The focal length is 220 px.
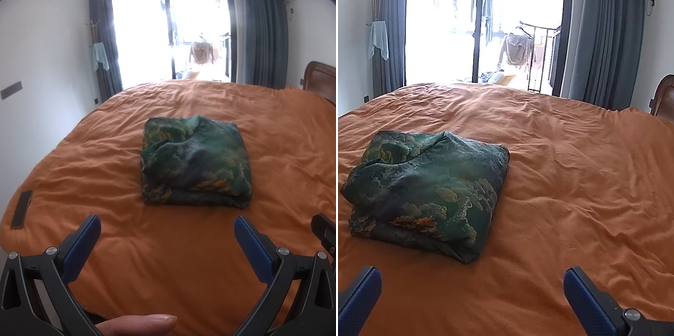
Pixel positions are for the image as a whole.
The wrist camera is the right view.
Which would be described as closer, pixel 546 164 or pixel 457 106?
pixel 546 164

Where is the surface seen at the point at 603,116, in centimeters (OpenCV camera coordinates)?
(69.2, -37.0, 143.0)

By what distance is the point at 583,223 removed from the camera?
0.50 meters

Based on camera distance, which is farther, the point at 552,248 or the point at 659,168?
the point at 659,168

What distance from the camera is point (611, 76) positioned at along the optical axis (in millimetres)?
2189

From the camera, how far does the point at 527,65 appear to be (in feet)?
8.91

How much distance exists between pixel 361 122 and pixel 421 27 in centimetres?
216.0

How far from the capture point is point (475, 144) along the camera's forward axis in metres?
0.55

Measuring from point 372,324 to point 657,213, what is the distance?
803 mm

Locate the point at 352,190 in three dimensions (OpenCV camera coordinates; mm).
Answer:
(-278, 33, 334)

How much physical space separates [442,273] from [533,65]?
2.86m

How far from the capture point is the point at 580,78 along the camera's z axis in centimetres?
223.2

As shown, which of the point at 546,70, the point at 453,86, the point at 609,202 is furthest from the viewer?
the point at 546,70

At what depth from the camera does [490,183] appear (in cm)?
47.6

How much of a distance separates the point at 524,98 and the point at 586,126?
46.0cm

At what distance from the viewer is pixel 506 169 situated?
58.0 cm

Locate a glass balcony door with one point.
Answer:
(487, 20)

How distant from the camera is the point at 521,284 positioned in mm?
347
